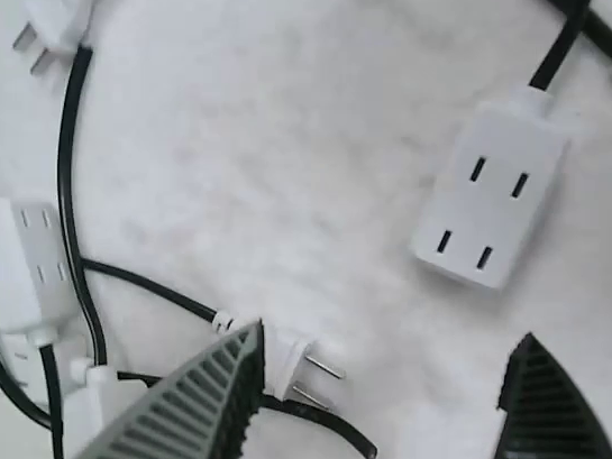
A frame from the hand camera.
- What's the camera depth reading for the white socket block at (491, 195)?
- 150mm
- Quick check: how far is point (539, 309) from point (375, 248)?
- 54mm
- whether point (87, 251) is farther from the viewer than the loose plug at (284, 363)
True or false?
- true
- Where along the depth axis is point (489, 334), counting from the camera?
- 166mm
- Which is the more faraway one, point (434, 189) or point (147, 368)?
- point (147, 368)
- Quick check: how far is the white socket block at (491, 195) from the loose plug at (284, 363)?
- 91mm
